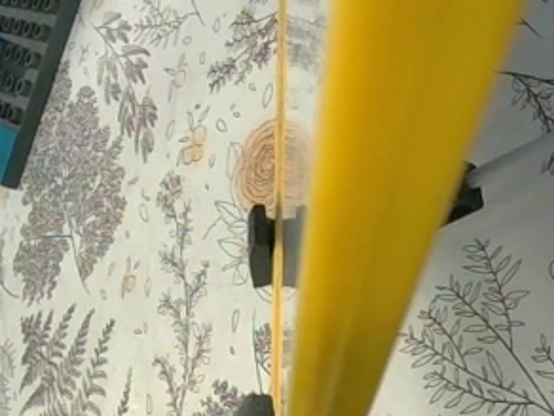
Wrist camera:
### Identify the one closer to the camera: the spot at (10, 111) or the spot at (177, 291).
the spot at (177, 291)

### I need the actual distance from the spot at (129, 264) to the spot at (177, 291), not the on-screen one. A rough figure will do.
0.04 meters

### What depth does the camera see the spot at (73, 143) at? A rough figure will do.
0.44 meters

